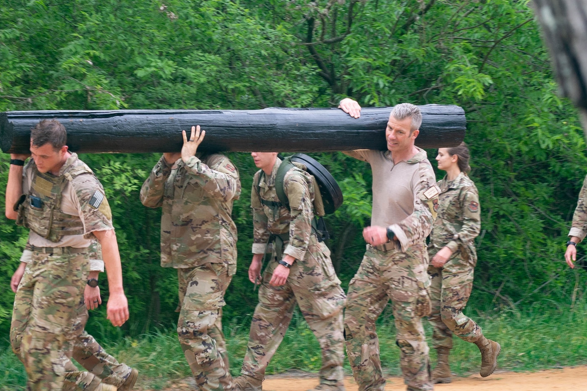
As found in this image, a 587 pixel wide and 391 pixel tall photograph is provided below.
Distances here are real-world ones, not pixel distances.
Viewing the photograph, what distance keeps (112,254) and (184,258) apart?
153 cm

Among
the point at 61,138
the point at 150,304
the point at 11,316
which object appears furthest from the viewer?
the point at 150,304

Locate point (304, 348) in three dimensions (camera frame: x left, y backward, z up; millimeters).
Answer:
(-121, -17138, -1625)

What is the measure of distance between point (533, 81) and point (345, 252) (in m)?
3.68

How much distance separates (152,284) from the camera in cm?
1954

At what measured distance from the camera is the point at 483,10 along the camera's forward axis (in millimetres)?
19908

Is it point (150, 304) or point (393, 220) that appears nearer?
point (393, 220)

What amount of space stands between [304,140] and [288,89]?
6937 mm

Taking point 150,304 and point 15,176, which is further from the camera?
point 150,304

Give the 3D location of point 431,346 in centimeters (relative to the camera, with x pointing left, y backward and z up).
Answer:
(-142, -1668, -155)

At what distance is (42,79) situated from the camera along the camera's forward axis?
18.1m

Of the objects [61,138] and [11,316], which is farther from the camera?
[11,316]

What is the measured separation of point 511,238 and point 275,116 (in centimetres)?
1064

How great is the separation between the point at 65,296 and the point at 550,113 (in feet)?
36.7

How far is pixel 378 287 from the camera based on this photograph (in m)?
11.2

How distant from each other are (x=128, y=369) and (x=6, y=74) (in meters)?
5.04

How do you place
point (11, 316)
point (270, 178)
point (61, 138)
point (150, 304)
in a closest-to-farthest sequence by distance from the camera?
point (61, 138) < point (270, 178) < point (11, 316) < point (150, 304)

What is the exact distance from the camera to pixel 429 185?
11.0 metres

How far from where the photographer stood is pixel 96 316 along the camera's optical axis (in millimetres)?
18773

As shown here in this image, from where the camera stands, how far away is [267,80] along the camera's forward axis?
1904 cm

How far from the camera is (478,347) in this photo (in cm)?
1524

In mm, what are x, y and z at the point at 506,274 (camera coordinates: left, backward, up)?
(-2968, -22586, -1096)

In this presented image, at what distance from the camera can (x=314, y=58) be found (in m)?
20.5
